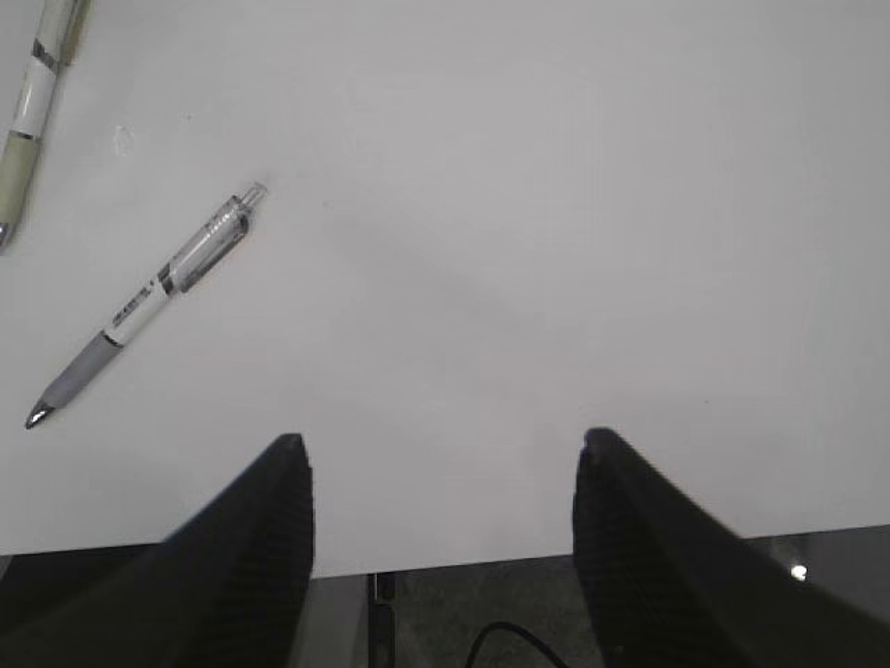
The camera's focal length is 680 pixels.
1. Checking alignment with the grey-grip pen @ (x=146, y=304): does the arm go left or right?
left
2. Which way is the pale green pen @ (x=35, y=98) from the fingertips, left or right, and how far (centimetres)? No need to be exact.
17 centimetres left
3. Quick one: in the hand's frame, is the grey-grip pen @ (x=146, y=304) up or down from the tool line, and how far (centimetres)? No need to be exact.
5 centimetres down
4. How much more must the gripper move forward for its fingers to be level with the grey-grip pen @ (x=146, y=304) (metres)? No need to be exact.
0.19 metres
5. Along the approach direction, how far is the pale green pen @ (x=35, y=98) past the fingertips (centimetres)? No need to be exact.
21 centimetres
